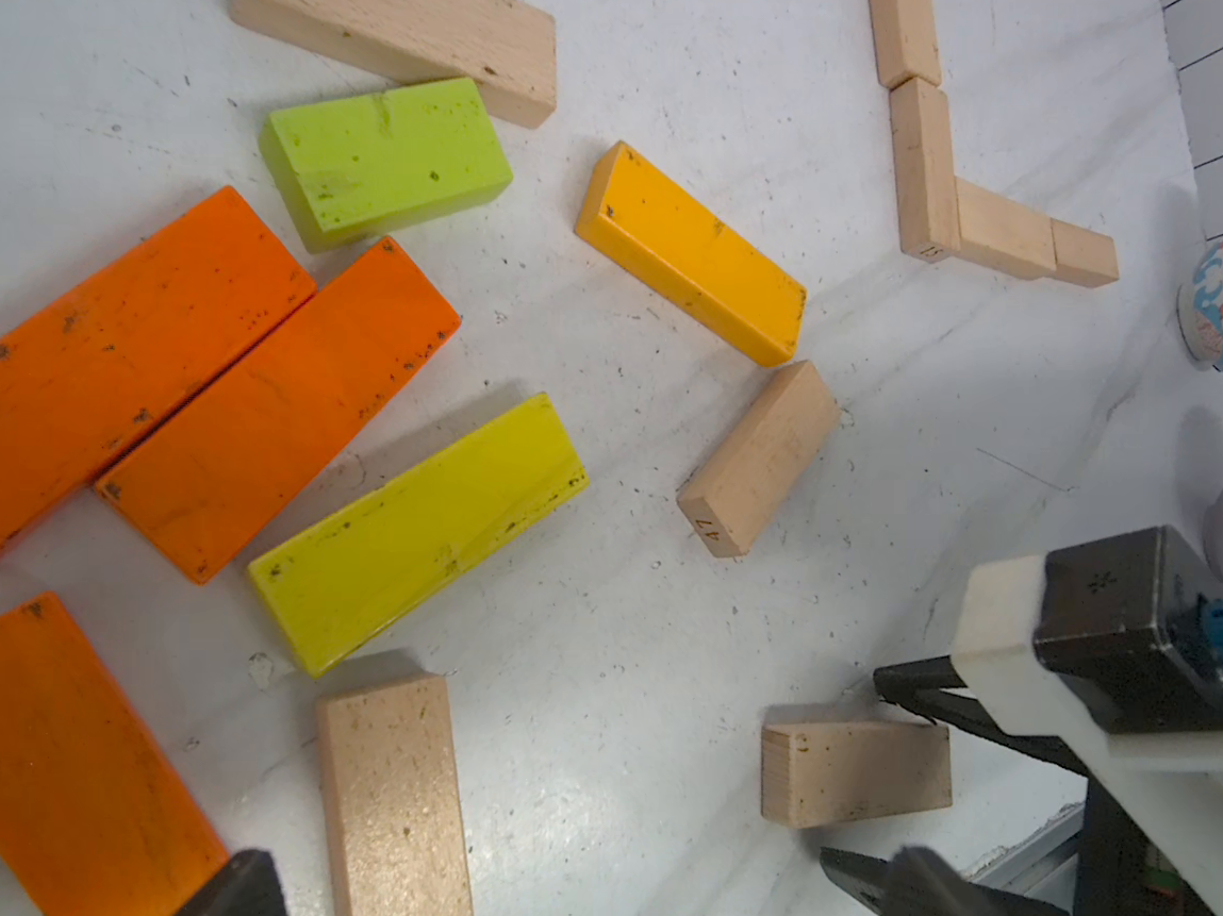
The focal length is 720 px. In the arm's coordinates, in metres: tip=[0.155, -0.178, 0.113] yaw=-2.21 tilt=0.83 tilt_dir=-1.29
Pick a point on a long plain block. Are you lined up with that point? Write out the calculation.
Long plain block: pixel (403, 884)
Where the gripper would land if lowered straight down: (359, 759)
Offset right in the picture ≈ 0.012 m
Offset up in the picture ≈ -0.027 m
Picture right, in the arm's axes = (cos(yaw), sin(yaw)) = (cos(-2.21), sin(-2.21)) = (-0.597, -0.803)
Picture up, in the arm's axes = (-sin(yaw), cos(yaw)) = (0.803, -0.597)
Move = offset right · picture right + offset up · picture up = 0.012 · (-0.597, -0.803) + (-0.027) · (0.803, -0.597) = (-0.029, 0.006) m
Goal = tip + move = (0.155, -0.178) + (-0.029, 0.006) = (0.126, -0.172) m
Length of the move = √((-0.029)² + 0.006²) = 0.030 m
Lined up (within 0.02 m)? 0.030 ≥ 0.02, so no
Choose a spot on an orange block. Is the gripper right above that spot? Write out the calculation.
Orange block: pixel (49, 775)
Where the gripper would land if lowered straight down: (359, 759)
Offset right in the picture ≈ -0.060 m
Offset up in the picture ≈ 0.003 m
Picture right, in the arm's axes = (cos(yaw), sin(yaw)) = (cos(-2.21), sin(-2.21)) = (-0.597, -0.803)
Picture up, in the arm's axes = (-sin(yaw), cos(yaw)) = (0.803, -0.597)
Move = offset right · picture right + offset up · picture up = -0.060 · (-0.597, -0.803) + 0.003 · (0.803, -0.597) = (0.038, 0.046) m
Goal = tip + move = (0.155, -0.178) + (0.038, 0.046) = (0.193, -0.132) m
Length of the move = √(0.038² + 0.046²) = 0.060 m
Lined up (within 0.02 m)? 0.060 ≥ 0.02, so no
